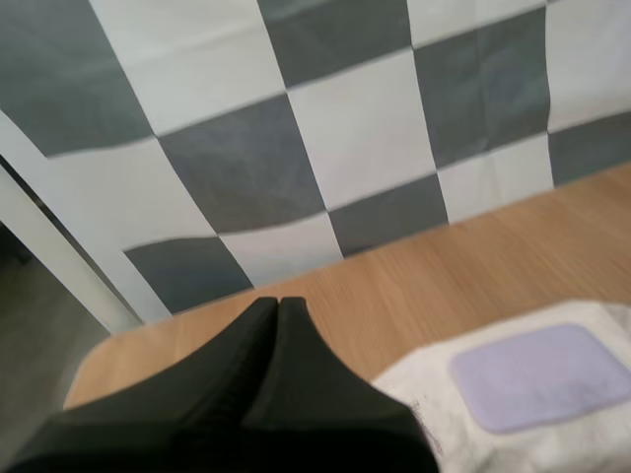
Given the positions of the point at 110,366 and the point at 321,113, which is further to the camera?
the point at 110,366

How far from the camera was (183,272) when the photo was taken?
54.6 cm

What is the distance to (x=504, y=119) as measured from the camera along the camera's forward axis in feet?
1.604

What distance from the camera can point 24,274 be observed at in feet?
6.595

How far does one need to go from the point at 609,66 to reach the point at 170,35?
1.673 ft

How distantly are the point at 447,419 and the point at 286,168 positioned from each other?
0.323m

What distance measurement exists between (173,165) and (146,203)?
67 millimetres

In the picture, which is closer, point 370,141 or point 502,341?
point 502,341

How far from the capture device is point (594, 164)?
20.76 inches

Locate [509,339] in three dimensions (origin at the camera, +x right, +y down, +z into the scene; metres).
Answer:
(0.148, 0.083, 0.302)

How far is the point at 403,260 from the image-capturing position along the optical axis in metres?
0.504

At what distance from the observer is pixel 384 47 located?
432mm

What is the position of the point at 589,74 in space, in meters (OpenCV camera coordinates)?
(0.328, -0.198, 0.466)

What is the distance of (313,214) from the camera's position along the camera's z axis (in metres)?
0.504

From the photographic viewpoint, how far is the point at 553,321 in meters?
0.305

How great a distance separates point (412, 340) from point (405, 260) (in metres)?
0.124

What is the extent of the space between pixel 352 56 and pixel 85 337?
1.524 meters

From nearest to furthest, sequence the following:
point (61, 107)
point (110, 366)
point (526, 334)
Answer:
point (526, 334)
point (61, 107)
point (110, 366)

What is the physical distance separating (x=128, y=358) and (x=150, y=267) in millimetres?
124

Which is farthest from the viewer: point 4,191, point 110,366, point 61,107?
point 110,366

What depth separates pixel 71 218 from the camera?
0.486m

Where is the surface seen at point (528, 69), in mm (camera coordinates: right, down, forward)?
(251, -201, 461)

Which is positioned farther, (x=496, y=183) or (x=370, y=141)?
(x=496, y=183)
